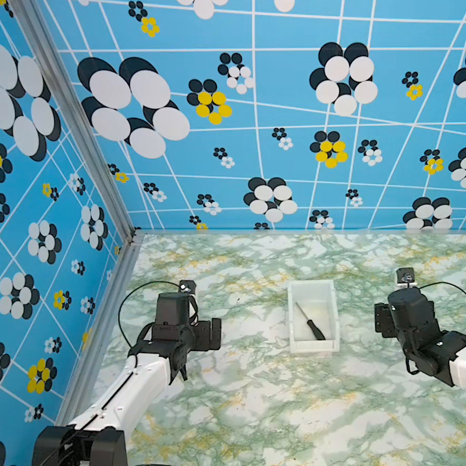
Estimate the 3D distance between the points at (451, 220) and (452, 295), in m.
0.285
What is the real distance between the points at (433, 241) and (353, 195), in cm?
29.0
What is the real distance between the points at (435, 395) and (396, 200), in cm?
57.8
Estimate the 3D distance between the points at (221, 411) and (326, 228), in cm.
65.6
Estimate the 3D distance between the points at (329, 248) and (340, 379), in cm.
41.8
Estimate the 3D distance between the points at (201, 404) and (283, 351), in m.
0.227
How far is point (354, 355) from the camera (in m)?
0.961
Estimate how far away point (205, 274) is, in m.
1.125
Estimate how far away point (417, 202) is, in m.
1.181
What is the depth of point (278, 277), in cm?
111.5
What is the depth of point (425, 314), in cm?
66.5
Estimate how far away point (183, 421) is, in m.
0.863
